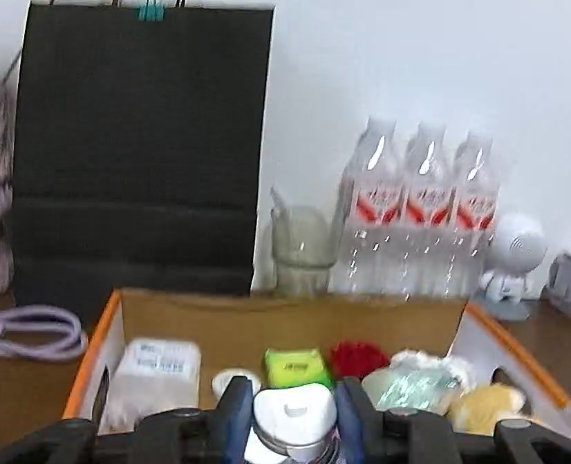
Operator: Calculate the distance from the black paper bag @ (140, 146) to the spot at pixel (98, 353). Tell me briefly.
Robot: Around 22.3 centimeters, point to point.
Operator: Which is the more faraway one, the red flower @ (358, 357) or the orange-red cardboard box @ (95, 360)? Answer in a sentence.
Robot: The red flower is more distant.
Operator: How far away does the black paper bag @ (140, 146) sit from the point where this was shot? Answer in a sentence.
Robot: The black paper bag @ (140, 146) sits about 48.2 centimeters away.
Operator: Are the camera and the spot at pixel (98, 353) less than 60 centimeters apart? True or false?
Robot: True.
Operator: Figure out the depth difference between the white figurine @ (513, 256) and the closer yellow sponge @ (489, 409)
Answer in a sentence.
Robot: The white figurine @ (513, 256) sits 27.1 centimeters further back.
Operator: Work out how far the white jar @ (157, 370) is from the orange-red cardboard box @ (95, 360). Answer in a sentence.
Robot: They're about 5.2 centimeters apart.
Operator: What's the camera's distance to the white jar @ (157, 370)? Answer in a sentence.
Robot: The camera is 36.3 centimeters from the white jar @ (157, 370).
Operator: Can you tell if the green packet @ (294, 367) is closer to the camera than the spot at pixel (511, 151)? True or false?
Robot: True.
